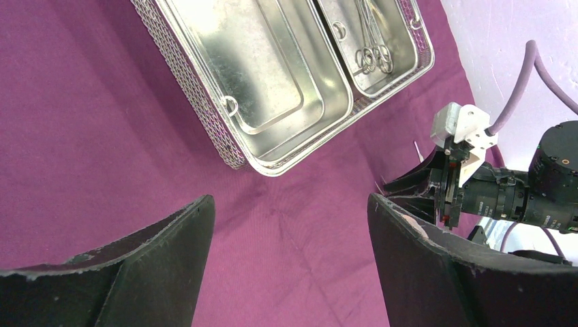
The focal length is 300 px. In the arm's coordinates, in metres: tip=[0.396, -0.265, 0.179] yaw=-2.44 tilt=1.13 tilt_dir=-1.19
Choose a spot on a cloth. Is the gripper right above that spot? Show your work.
Cloth: pixel (111, 159)
Where the gripper would land: (199, 205)
Error right in the image ≈ -0.076 m
Error up in the image ≈ 0.038 m
Image right, in the arm's axes = (cos(yaw), sin(yaw)) = (cos(-2.44), sin(-2.44)) = (-0.764, -0.645)
Image up, in the arm's axes = (-sin(yaw), cos(yaw)) = (0.645, -0.764)
Move = error right * image right + error up * image up = -0.076 * (-0.764, -0.645) + 0.038 * (0.645, -0.764) = (0.083, 0.020) m
New position = tip + move = (0.396, -0.265) + (0.083, 0.020) = (0.479, -0.245) m
Distance to move = sqrt(0.083^2 + 0.020^2) = 0.085 m
Lined up (within 0.02 m)? 0.085 >= 0.02, so no
